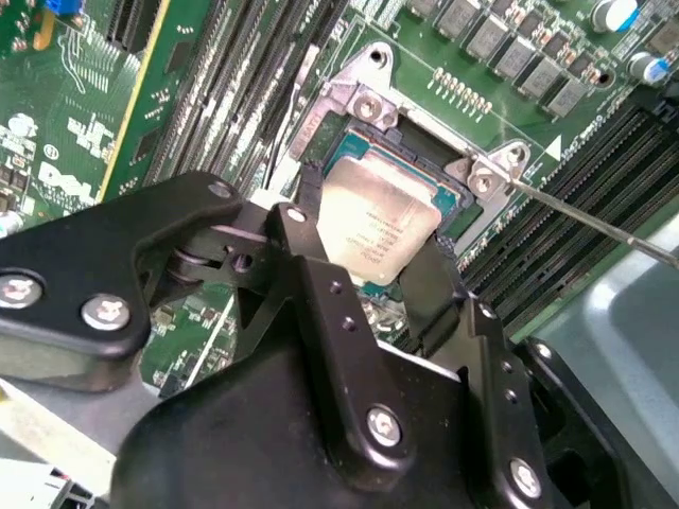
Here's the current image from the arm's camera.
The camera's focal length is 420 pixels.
<question>Not the pixel distance, the real one: how far is pixel (602, 478) from the cpu @ (377, 223)? Report lengths in cm. Answer in JSON.</question>
<answer>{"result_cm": 9.3}</answer>
<question>Distance from camera: which is greater, the open motherboard socket @ (408, 148) or pixel (133, 231)? Answer in JSON.</question>
<answer>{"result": "open motherboard socket @ (408, 148)"}</answer>
<question>checking depth order, pixel (139, 108) or pixel (669, 345) nearer the camera? Answer in JSON.</question>
<answer>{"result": "pixel (139, 108)"}</answer>
